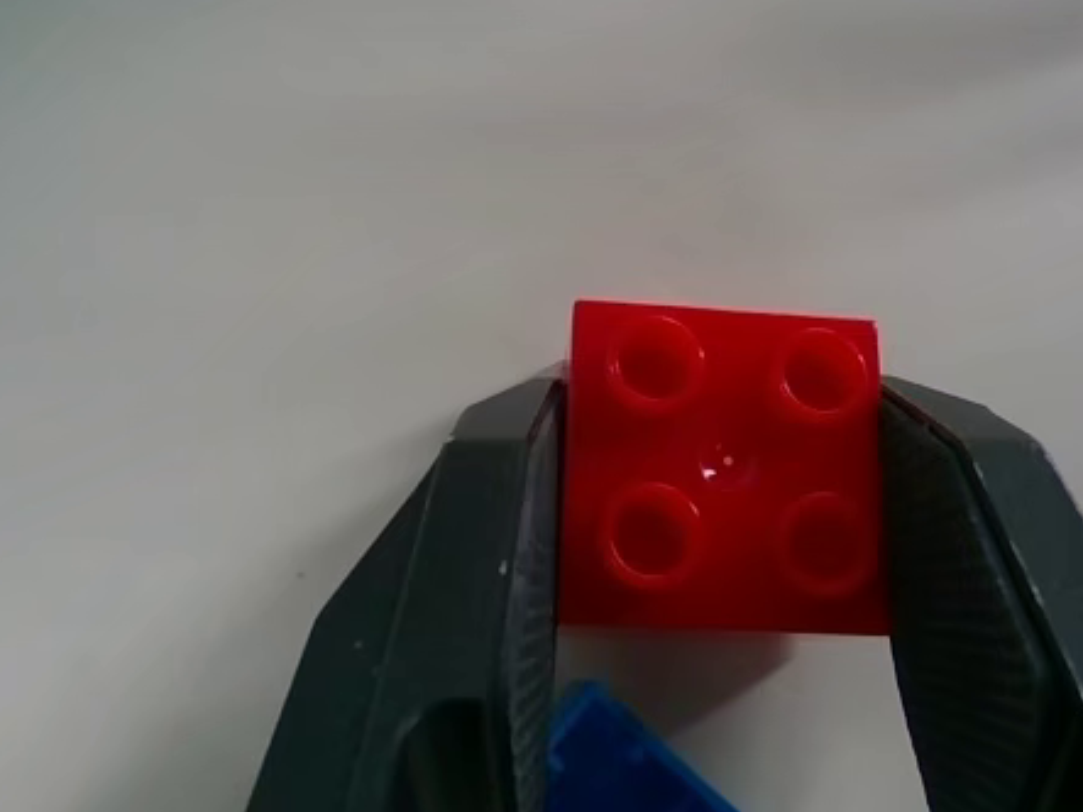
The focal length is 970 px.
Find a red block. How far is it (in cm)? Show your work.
Pixel: (722, 509)
Endpoints: (722, 627), (735, 312)
Size in the image = sqrt((735 - 722)^2 + (627 - 312)^2) = 315 px
True size: about 3.1 cm
Depth = focal length * true size / size in the image = 970 * 3.1 / 315 = 9.5 cm
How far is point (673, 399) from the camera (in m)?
0.094
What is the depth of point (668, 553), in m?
0.092
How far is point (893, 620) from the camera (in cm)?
9.1
